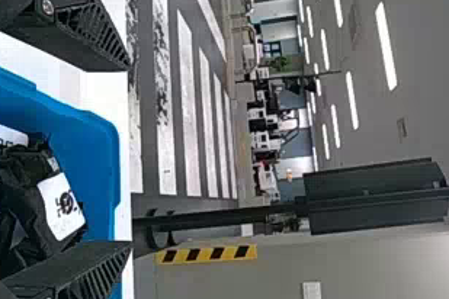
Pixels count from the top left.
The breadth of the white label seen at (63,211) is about 1.4 inches.
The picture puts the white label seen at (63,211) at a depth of 13.6 inches.
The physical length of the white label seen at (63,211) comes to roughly 2.6 inches.
